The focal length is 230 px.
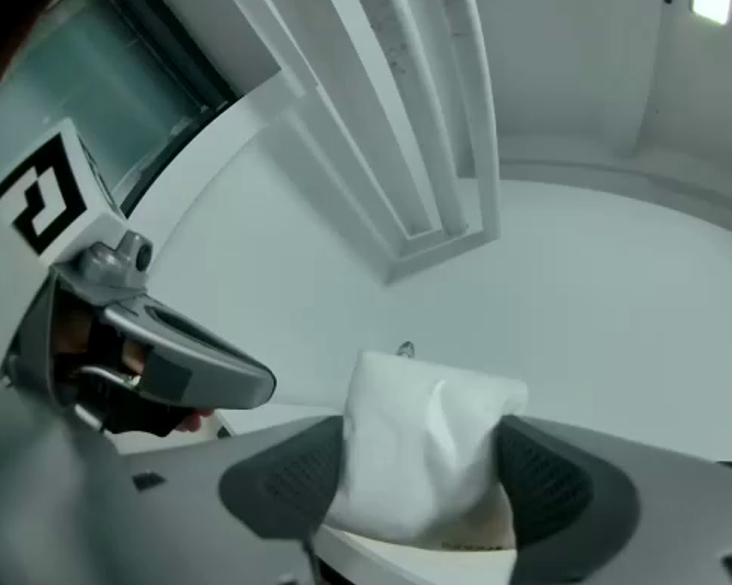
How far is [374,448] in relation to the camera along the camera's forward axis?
3.32 inches

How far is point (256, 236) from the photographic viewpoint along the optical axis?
72.4cm

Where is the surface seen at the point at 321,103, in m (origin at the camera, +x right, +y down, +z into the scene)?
(-0.206, -0.742, 0.782)

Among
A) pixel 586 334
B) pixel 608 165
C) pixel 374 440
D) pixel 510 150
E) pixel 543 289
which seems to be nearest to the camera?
pixel 374 440

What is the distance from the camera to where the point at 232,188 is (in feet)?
2.077

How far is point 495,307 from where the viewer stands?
91.5cm

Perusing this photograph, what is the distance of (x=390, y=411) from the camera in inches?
3.62

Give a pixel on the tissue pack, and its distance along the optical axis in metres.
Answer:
(421, 439), 0.080 metres

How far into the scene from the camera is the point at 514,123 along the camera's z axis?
148.9 cm

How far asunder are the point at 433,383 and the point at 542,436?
0.162 feet

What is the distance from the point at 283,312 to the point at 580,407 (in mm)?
1170

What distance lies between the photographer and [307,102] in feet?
2.420

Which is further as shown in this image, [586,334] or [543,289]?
[543,289]

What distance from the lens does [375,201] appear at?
3.756 ft

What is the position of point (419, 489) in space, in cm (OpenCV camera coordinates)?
(1.8, 7.9, 7.2)

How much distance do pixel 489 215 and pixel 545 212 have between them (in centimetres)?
39.2

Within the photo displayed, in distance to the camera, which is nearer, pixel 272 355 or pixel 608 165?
pixel 272 355

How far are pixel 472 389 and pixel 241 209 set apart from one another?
2.560 ft
